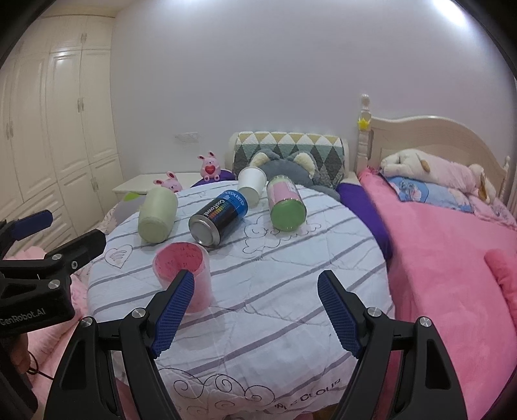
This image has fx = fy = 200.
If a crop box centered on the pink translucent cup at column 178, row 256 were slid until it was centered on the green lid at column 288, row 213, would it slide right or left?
right
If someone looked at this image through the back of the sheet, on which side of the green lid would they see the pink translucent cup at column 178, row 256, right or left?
right
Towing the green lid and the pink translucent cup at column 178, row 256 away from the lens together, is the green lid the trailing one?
no
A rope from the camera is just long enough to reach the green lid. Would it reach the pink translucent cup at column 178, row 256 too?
yes
